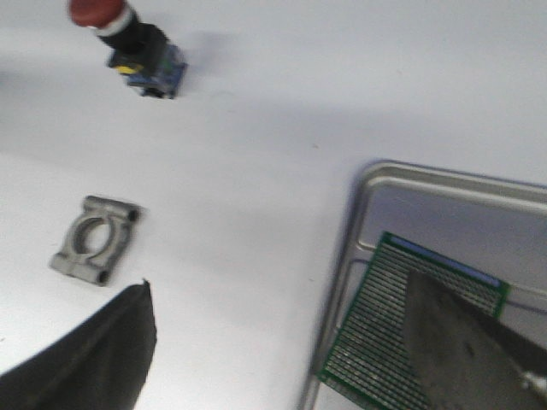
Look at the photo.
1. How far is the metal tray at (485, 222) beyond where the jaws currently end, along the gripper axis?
0.095 m
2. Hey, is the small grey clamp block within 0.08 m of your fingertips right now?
no
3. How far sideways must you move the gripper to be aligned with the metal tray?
0.102 m to the right
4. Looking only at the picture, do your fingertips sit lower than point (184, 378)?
no
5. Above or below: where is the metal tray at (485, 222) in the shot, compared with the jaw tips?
above
